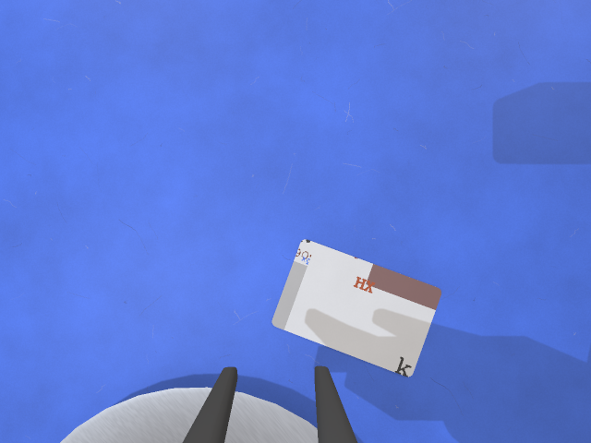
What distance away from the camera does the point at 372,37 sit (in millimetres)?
195

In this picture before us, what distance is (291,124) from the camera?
195mm

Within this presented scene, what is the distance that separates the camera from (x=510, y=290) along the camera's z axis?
188 millimetres

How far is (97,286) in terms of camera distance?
19.7 centimetres

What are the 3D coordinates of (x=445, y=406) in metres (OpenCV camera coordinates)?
(0.086, 0.106, 0.187)

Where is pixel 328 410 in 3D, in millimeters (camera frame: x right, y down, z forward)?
(11, 63, 110)

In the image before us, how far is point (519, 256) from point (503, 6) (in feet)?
0.48

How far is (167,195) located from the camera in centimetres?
19.7

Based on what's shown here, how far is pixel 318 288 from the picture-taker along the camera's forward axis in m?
0.19

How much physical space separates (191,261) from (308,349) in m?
0.09

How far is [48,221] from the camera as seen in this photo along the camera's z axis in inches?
7.83

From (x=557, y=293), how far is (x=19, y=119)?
33.4 centimetres

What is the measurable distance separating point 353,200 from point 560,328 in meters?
0.14

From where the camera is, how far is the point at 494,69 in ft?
0.63

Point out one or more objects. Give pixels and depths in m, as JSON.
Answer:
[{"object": "card", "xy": [356, 307], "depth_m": 0.190}]
